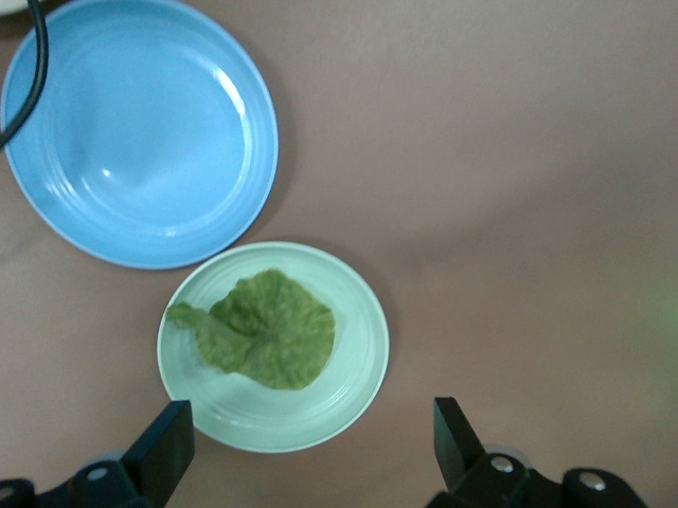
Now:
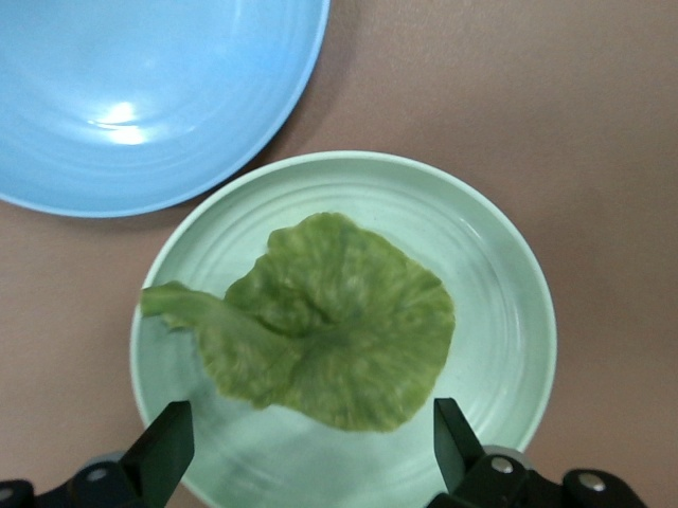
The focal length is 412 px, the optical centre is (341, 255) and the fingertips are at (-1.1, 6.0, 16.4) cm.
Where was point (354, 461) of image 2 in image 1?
[278, 407]
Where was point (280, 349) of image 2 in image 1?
[240, 342]
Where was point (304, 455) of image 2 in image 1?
[250, 402]
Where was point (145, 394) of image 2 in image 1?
[163, 362]
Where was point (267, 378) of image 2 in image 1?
[232, 356]
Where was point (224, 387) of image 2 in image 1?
[207, 361]
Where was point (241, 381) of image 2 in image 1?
[217, 357]
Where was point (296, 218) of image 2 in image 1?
[253, 270]
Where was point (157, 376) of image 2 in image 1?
[169, 352]
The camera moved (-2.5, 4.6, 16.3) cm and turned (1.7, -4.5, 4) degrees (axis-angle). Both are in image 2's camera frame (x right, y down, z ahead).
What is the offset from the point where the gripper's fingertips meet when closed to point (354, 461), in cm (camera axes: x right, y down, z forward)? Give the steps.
Same point in image 1: (278, 407)
Lens distortion: small
Without the rotation = (278, 407) rotated by (-1.7, 4.5, -4) degrees = (321, 423)
Parallax in y = 423 − 461 = -38 px
Pixels from centre = 423 − 255 = 168 px
Depth = (focal length × move down − pixels from centre × move ahead) / parallax = (412 × 4.6 − 168 × 16.3) / (-38) = (1895.2 − 2738.4) / (-38) = -843.2 / (-38) = 22.2 cm
Right of the camera ≈ 0.7 cm
Down from the camera ≈ 11.3 cm
Offset = (right, down, depth) − fingertips = (0.7, 11.3, 22.2) − (-1.1, 6.0, 16.4) = (1.8, 5.3, 5.8) cm
Would the fingertips close on that exact spot? no
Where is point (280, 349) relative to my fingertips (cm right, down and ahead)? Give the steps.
Same point in image 1: (240, 342)
Lens distortion: small, but there's too little parallax to triangulate reliably
Estimated depth ≈ 18.5 cm
Right of the camera = (x − centre x) × depth / focal length = (280 − 341) × 18.5 / 412 = -2.7 cm
Down from the camera = (y − centre y) × depth / focal length = (349 − 255) × 18.5 / 412 = 4.2 cm
Offset = (right, down, depth) − fingertips = (-2.7, 4.2, 18.5) − (-1.1, 6.0, 16.4) = (-1.6, -1.8, 2.1) cm
Would the fingertips close on that exact spot? no
